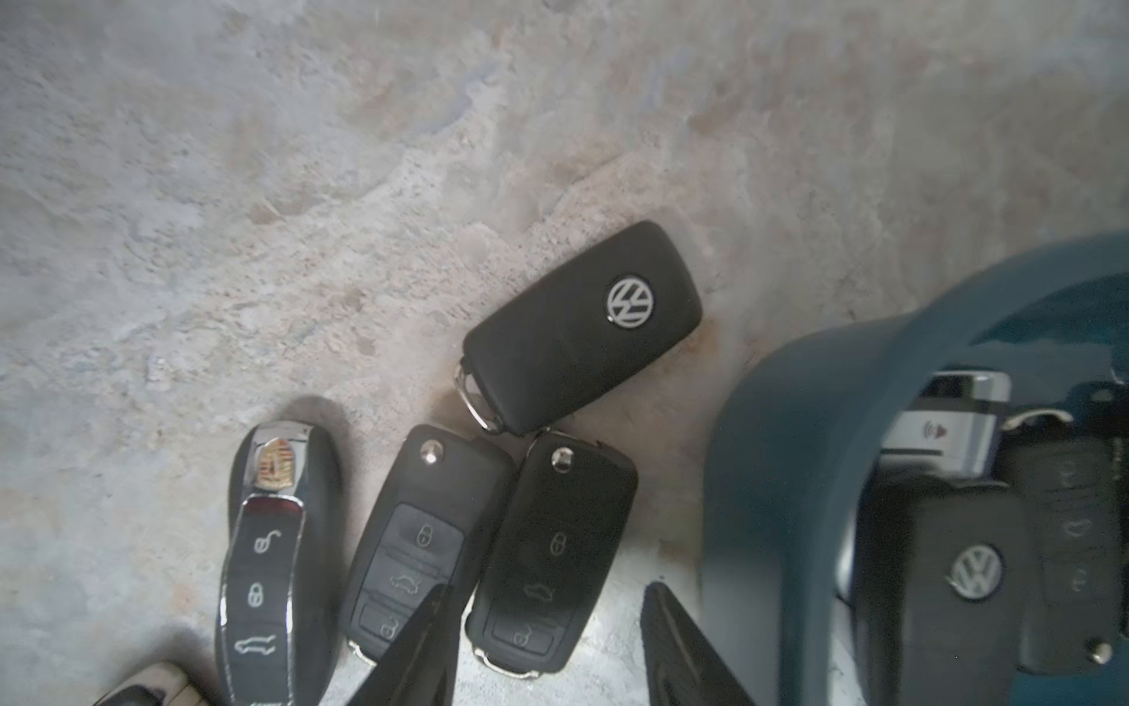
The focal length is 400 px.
> Judging by the image, how wide do you think the black car key at (570, 506) is?
[a] 0.057 m [b] 0.018 m [c] 0.032 m
[c] 0.032 m
> What's your best estimate of how long the black car key at (570, 506) is?
[a] 0.066 m [b] 0.507 m [c] 0.130 m [d] 0.257 m
[a] 0.066 m
